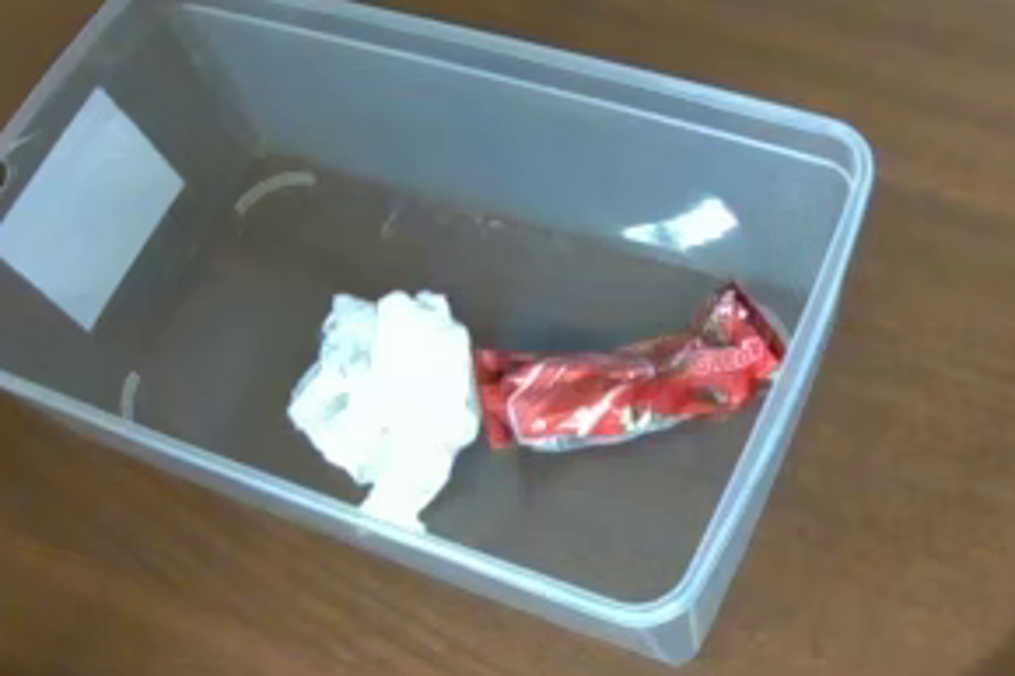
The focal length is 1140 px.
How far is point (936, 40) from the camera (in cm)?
51.4
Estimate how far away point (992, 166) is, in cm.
48.5
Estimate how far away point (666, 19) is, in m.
0.540
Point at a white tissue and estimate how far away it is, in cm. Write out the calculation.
Pixel: (383, 411)
Endpoints: (357, 479), (436, 295)
Apparent size = sqrt((436 - 357)^2 + (479 - 295)^2) = 200 px
Physical size: about 7.9 cm
Distance from the camera = focal length * physical size / apparent size = 1140 * 7.9 / 200 = 45.0 cm
